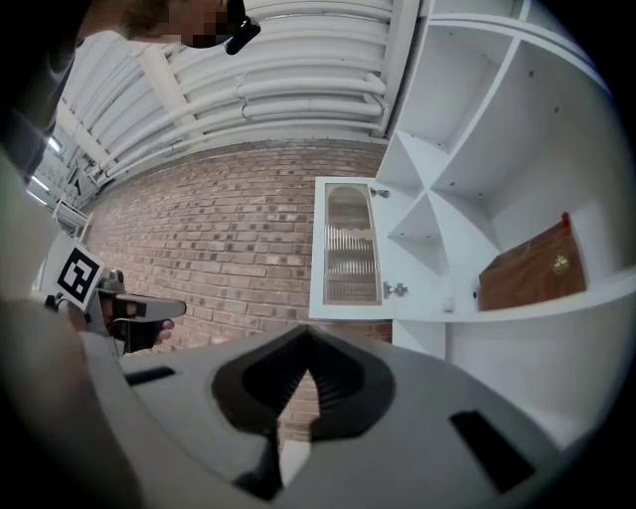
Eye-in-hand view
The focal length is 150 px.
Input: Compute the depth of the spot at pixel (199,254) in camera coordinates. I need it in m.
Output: 0.704
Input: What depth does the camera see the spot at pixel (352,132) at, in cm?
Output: 107.8
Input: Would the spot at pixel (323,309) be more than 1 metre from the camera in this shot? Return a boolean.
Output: false
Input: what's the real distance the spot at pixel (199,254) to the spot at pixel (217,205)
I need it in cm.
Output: 32.0
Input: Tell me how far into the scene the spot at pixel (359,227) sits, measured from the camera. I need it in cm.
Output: 59.8
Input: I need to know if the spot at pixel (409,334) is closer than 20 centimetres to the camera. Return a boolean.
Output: false
